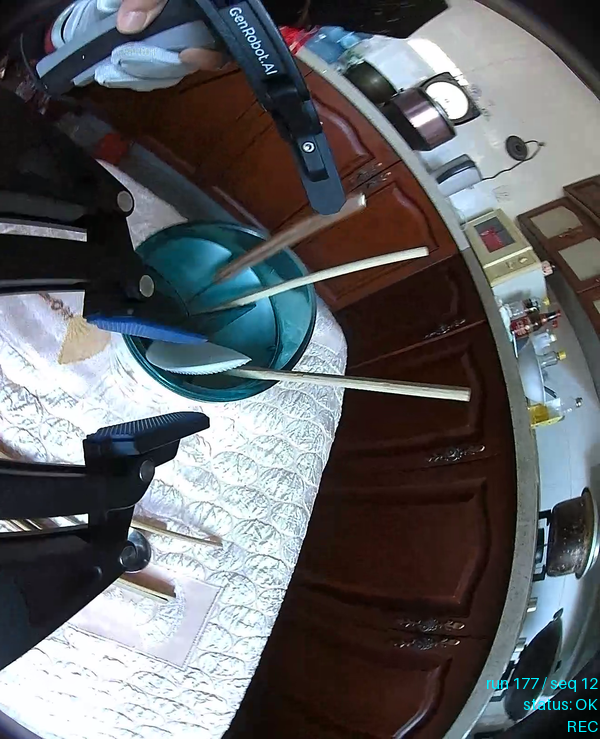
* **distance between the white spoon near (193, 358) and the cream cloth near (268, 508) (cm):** 17.4
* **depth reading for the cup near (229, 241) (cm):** 18.5
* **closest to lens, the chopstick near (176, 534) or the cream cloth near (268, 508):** chopstick
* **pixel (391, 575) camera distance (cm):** 48.4
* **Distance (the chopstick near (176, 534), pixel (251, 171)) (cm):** 113.2
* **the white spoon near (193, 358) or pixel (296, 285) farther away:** pixel (296, 285)
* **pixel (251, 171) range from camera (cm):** 88.9
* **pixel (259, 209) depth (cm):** 102.3
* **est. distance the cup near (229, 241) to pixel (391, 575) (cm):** 69.6
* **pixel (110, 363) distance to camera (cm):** 22.2
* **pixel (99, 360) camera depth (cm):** 21.5
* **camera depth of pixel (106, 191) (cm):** 5.9
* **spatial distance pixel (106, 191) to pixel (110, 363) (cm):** 19.3
